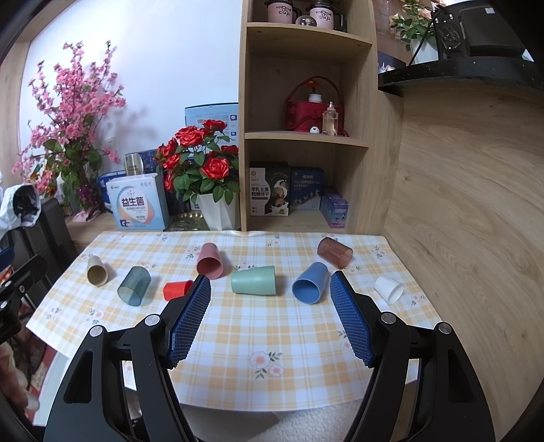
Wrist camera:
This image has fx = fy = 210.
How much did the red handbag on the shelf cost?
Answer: Can't tell from the photo.
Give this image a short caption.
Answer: Gripper over a table of scattered cups
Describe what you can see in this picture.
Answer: Your black gripper jaws reach over a table with a checked cloth, on which several cups and small blocks are scattered, with artificial-looking flowers, boxes and wooden shelves behind.
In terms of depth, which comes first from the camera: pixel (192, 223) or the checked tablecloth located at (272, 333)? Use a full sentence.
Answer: Pixel (192, 223) and the checked tablecloth located at (272, 333) differ in depth, and the closer of them is the checked tablecloth located at (272, 333).
